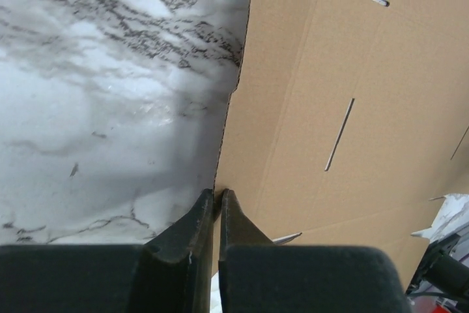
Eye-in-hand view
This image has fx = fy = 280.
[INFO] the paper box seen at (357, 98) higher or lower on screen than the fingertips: Higher
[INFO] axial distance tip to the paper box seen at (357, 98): 8.5 cm
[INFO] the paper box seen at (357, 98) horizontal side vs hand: Right
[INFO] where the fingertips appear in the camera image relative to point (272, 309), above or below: Above
